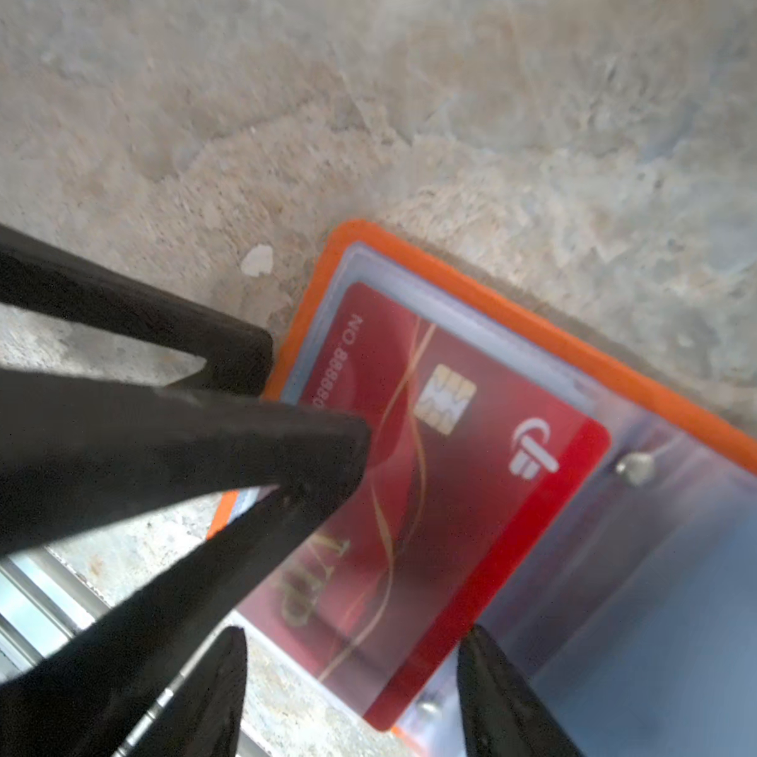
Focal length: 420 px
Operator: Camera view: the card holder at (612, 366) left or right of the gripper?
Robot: right
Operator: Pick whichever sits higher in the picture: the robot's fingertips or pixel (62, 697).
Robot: the robot's fingertips
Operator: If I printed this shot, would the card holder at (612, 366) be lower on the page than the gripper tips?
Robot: no
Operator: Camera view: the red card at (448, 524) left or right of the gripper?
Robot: right
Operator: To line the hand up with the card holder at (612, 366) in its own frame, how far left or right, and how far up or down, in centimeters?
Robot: right 5.1 and up 5.8
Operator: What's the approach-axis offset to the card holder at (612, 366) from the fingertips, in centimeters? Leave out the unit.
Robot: 1.2
